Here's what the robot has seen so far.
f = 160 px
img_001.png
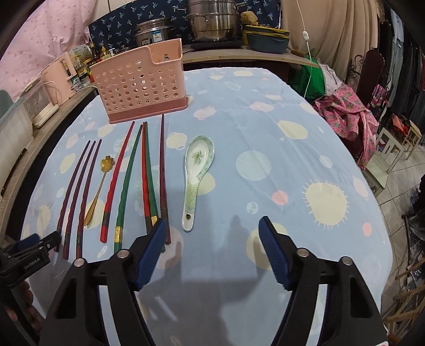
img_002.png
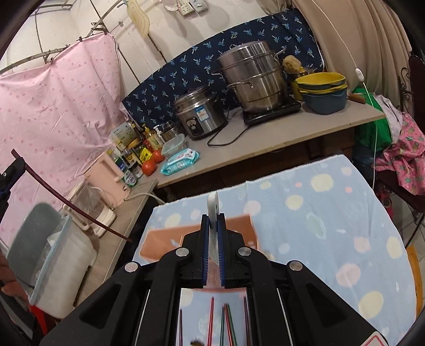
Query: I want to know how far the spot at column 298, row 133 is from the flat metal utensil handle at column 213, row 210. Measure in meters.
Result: Around 0.538 m
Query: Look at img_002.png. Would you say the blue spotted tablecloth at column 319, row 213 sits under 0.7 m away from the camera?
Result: Yes
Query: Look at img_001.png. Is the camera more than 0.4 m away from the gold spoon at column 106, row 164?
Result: No
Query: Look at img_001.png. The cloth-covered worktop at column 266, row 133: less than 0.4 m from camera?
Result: Yes
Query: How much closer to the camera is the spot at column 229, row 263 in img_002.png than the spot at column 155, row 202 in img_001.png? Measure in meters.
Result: 0.114 m
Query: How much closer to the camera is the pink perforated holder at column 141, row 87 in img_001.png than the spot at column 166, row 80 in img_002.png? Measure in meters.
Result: 0.694 m
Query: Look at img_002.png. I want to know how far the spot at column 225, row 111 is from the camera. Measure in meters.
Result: Around 1.082 m
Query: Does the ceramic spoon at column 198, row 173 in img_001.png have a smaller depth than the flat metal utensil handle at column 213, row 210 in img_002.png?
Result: No
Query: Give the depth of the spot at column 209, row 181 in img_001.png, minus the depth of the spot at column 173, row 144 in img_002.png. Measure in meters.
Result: -0.651 m
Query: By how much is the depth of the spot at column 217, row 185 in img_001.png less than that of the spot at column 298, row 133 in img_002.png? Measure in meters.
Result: 0.322 m
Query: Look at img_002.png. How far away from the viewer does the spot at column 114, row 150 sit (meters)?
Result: Around 0.995 m
